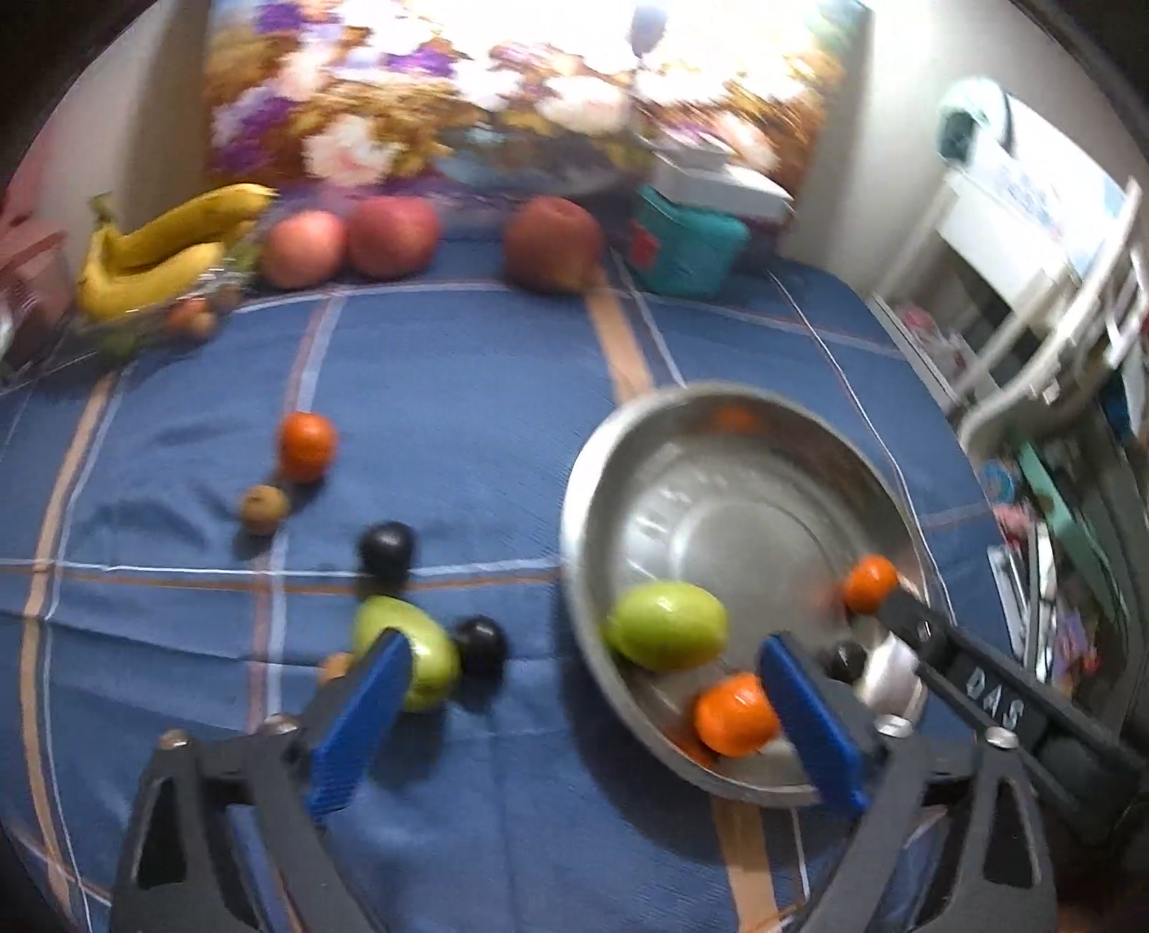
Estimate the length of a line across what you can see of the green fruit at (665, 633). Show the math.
Actual size ≈ 3.8 cm
Edges: (665, 580), (665, 671)
Apparent size = 671 - 580 = 91 px
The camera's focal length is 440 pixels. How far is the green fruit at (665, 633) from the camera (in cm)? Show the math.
Distance from the camera = focal length * actual size / apparent size = 440 * 3.8 / 91 = 18.4 cm
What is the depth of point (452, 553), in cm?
19.9
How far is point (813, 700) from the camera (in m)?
0.077
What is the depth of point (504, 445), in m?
0.233
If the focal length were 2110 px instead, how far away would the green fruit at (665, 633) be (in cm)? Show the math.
Distance from the camera = focal length * actual size / apparent size = 2110 * 3.8 / 91 = 88.1 cm
